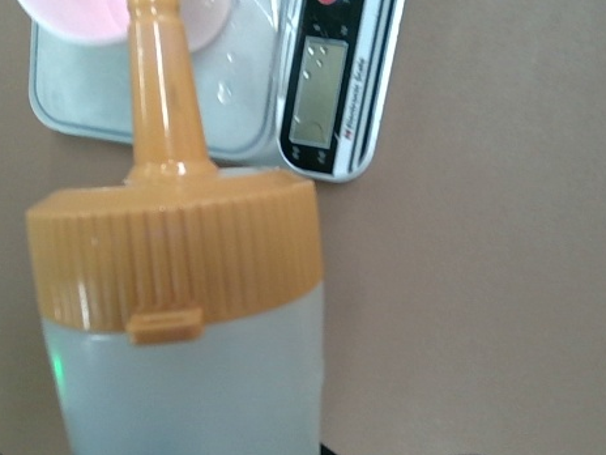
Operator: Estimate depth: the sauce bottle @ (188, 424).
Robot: I'd estimate 8.0 centimetres.
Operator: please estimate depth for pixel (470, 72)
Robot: That's 27.7 centimetres.
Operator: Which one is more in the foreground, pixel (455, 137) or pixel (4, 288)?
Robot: Pixel (455, 137) is nearer.
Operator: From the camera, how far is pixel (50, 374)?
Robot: Approximately 35.9 centimetres.
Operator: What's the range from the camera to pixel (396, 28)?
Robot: Roughly 26.2 centimetres.
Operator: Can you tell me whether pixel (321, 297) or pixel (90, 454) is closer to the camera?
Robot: Pixel (90, 454).
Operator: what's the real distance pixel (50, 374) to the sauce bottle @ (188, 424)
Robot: It's about 33.5 centimetres.
